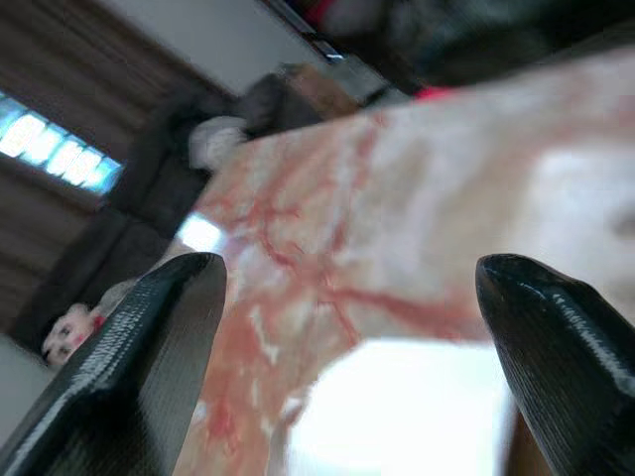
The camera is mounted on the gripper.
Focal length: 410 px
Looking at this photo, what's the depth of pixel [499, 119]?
0.226 meters

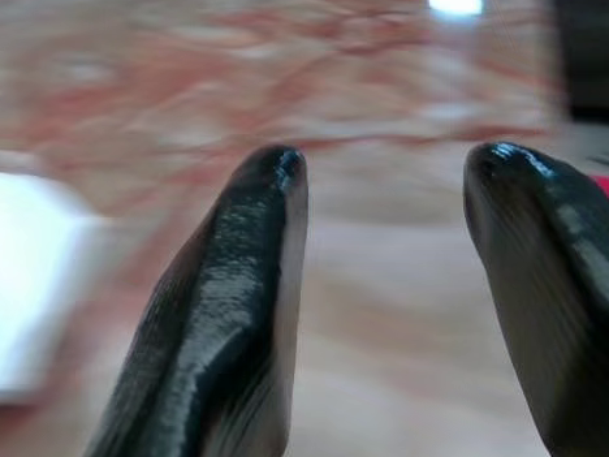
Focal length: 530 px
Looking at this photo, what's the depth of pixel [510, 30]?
0.402 meters

